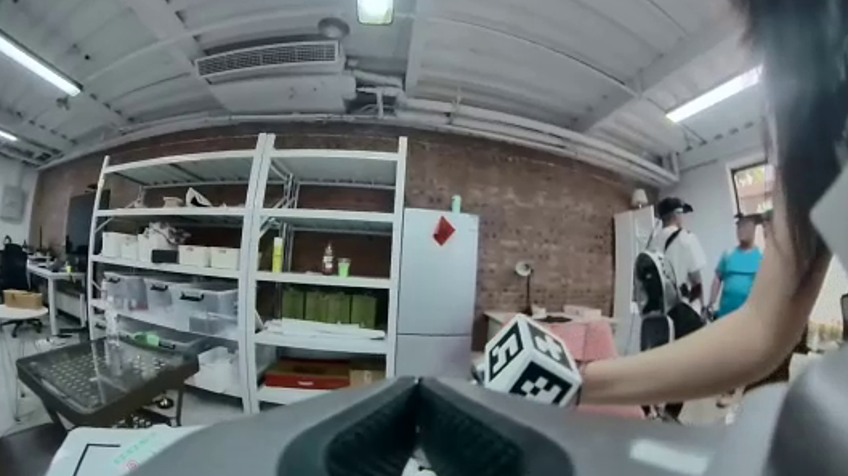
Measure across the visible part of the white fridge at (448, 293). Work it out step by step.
Physical size ≈ 52.8 cm
Opposite edges: (400, 291), (475, 295)
Size in pixels = √((475 − 400)² + (295 − 291)²) = 75 px
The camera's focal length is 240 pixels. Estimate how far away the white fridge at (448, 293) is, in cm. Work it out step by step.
Distance from the camera = focal length × physical size / size in pixels = 240 × 52.8 / 75 = 169.0 cm
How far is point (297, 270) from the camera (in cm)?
210.4
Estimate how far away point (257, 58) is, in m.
1.399
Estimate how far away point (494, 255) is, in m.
2.349
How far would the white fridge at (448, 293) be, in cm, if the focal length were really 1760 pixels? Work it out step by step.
Distance from the camera = focal length × physical size / size in pixels = 1760 × 52.8 / 75 = 1239.0 cm
